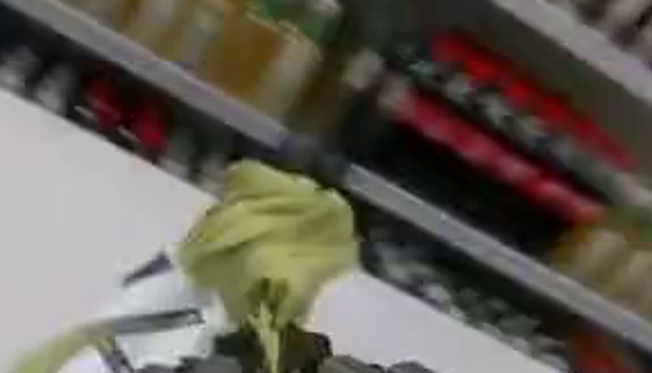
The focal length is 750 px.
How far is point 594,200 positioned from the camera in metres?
1.305

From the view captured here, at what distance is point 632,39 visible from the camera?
1.244 meters

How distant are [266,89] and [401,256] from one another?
44.6 centimetres

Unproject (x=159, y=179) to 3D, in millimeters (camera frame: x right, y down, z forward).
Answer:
(-134, -5, 587)

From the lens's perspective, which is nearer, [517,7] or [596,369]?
[517,7]

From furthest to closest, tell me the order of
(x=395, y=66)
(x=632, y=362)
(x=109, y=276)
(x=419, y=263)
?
1. (x=632, y=362)
2. (x=419, y=263)
3. (x=395, y=66)
4. (x=109, y=276)

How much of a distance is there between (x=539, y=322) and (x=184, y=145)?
0.776 metres

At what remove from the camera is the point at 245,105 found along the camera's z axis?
112.9 cm

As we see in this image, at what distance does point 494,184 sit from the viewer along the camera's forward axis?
4.191ft

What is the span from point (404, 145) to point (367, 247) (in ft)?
0.730

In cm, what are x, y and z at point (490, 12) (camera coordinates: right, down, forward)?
(29.7, -32.3, 142.2)

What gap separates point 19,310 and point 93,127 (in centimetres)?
78.6

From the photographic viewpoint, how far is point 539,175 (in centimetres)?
126.6

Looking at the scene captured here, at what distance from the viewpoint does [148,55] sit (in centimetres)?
106.4

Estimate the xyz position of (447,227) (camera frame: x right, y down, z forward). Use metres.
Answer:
(0.191, 0.065, 1.254)

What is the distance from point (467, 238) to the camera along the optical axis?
1.267 metres

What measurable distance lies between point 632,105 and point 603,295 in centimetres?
42.7

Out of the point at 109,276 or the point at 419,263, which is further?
the point at 419,263

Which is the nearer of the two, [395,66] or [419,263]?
[395,66]

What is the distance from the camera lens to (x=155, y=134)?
3.739 feet

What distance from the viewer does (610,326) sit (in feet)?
4.564

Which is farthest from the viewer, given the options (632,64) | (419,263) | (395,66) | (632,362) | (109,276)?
(632,362)

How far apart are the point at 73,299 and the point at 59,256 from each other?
0.037 m
